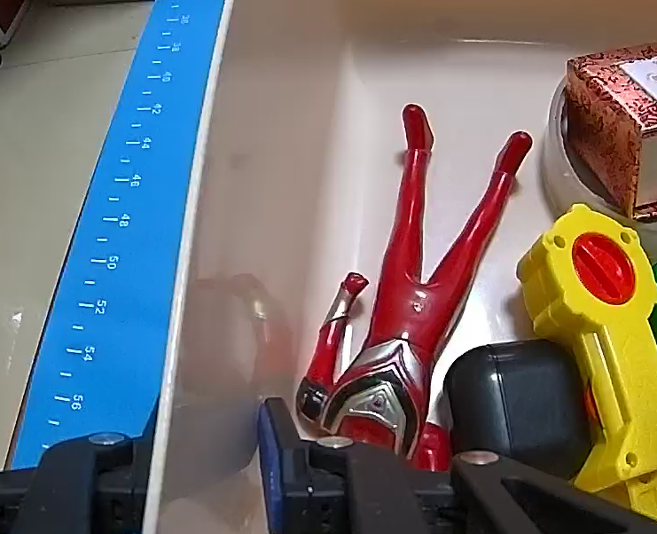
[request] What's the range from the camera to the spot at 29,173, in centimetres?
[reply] Around 85.6 cm.
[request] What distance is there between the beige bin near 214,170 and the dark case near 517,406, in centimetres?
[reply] That's roughly 11.8 cm.
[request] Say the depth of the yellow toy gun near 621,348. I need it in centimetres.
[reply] Roughly 18.6 cm.
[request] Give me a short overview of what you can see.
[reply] A pale, shiny-walled bin holds a red and silver toy figure, a black rounded case, a yellow plastic toy and a reddish patterned box sitting in a round container. A blue strip with white measuring marks lies outside the bin on the left, and my dark gripper fingers show along the bottom.
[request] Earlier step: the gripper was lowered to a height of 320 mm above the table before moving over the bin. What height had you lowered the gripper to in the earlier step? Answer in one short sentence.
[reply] I had lowered the gripper to 320 mm above the table.
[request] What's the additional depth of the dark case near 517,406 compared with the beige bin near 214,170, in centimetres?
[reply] 6.6 cm behind.
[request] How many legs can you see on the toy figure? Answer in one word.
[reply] Two
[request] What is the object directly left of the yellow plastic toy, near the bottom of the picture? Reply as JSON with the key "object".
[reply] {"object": "black rounded case"}
